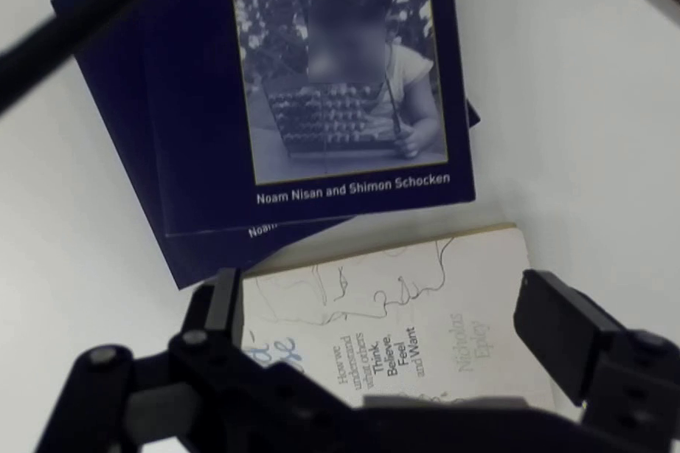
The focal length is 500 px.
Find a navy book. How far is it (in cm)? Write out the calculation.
Pixel: (304, 74)
Endpoints: (149, 101), (461, 68)
Apparent size = √((461 − 149)² + (101 − 68)²) = 314 px
Actual size ≈ 20.2 cm
Distance from the camera = focal length × actual size / apparent size = 500 × 20.2 / 314 = 32.2 cm
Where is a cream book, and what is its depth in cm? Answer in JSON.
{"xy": [386, 322], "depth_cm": 35.8}
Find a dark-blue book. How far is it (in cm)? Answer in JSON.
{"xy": [199, 253], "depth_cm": 35.9}
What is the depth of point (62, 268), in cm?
40.6
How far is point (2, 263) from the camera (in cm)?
41.3
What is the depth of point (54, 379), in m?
0.41
